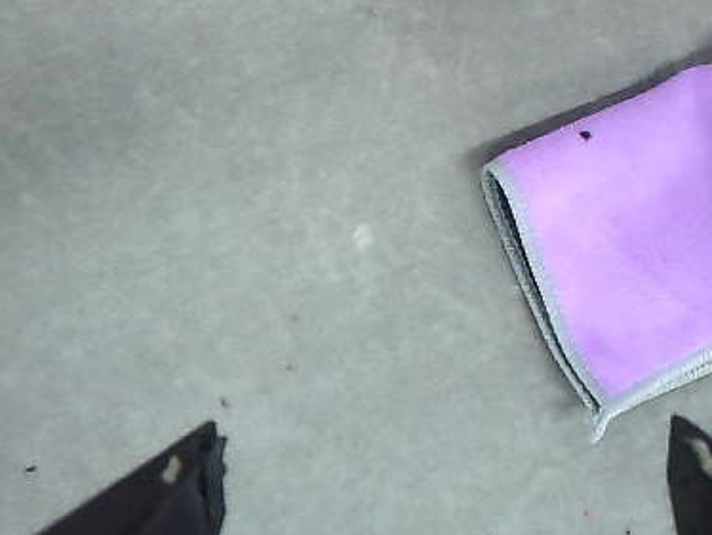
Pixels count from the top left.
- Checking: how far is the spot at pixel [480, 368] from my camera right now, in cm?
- I'd say 36.7 cm.
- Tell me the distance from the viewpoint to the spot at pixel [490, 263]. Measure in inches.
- Around 14.5 in.
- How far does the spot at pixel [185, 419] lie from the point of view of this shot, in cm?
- 35.5 cm from the camera.
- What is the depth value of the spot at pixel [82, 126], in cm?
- It's roughly 35.6 cm from the lens.
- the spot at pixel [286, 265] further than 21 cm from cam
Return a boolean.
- True
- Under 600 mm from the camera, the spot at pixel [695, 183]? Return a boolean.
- True
